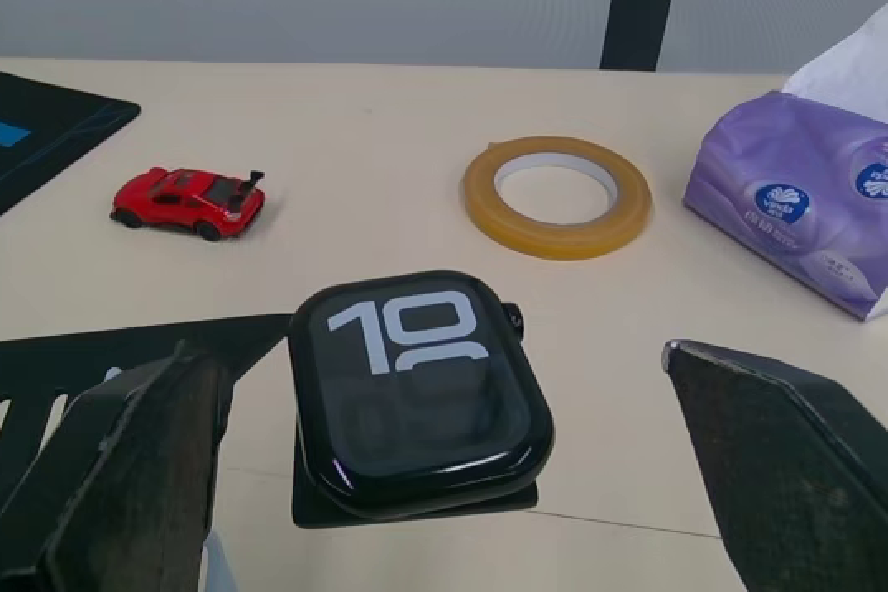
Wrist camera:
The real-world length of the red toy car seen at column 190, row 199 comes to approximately ninety-seven millimetres.
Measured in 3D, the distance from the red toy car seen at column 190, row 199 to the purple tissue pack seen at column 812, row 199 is three hundred forty-seven millimetres.
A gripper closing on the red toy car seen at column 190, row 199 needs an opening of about thirty-nine millimetres.
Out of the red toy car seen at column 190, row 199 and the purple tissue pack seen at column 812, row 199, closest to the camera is the purple tissue pack.
